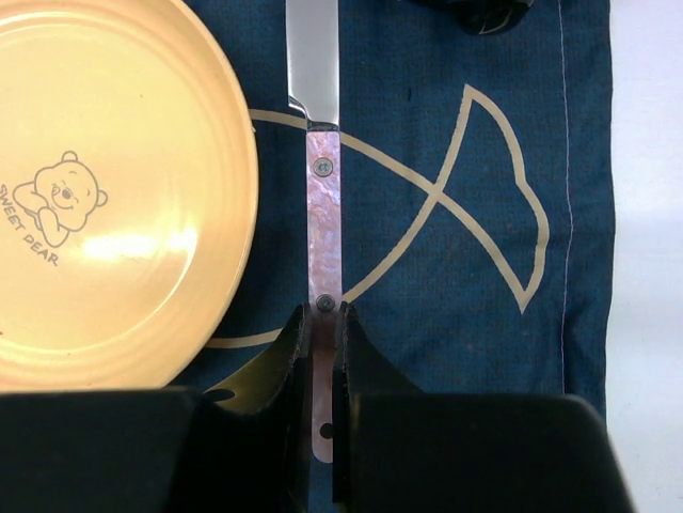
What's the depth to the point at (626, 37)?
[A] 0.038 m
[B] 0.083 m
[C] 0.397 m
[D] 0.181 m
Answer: [D] 0.181 m
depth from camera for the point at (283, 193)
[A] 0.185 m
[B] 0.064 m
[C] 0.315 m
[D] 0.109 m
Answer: [A] 0.185 m
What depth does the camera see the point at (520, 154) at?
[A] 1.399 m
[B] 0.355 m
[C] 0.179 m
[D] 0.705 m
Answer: [C] 0.179 m
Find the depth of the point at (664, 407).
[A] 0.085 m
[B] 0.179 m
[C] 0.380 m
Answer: [B] 0.179 m
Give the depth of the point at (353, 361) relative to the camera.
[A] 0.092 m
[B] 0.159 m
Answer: [A] 0.092 m
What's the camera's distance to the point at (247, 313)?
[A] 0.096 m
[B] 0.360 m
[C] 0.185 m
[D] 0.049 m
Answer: [C] 0.185 m
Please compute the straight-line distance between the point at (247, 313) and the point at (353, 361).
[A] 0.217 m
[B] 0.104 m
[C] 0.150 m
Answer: [B] 0.104 m
